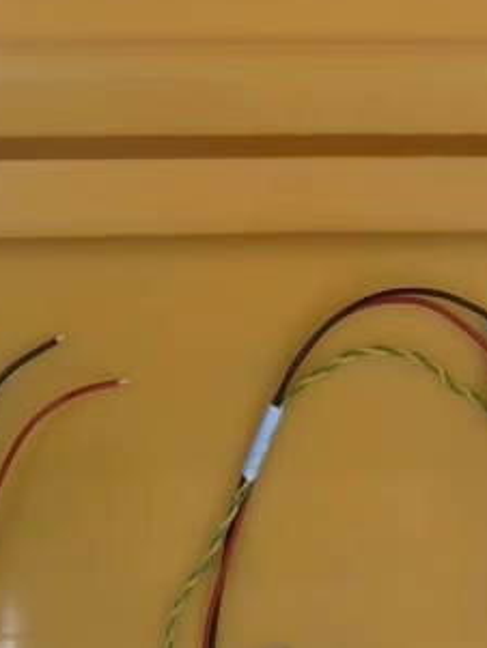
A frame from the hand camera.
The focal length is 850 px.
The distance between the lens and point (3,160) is 16.8 centimetres.
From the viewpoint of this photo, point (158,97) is 16.2 centimetres away.
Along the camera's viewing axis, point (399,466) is 25.0 centimetres out.
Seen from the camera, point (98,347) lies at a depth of 24.5 centimetres.
